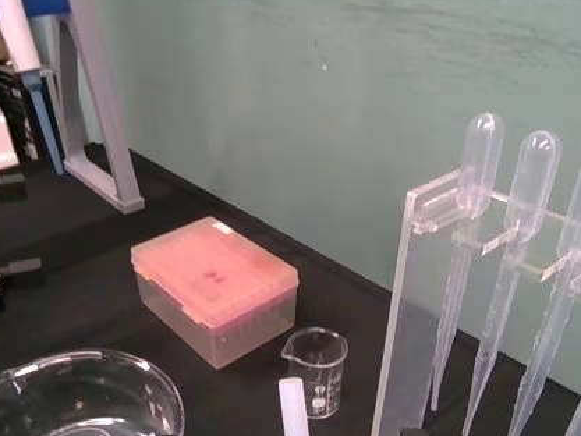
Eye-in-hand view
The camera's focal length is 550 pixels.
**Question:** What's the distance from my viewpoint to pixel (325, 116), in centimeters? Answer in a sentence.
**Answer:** From the lens, pixel (325, 116) is about 85.1 centimeters away.

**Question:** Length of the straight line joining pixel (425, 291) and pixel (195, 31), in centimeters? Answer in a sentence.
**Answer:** The 3D distance between pixel (425, 291) and pixel (195, 31) comes to 89.0 centimeters.

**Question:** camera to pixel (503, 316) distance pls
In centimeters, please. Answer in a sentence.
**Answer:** The estimated depth of pixel (503, 316) from the camera is 23.4 centimeters.

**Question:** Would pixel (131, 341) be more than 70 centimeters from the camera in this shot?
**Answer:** no

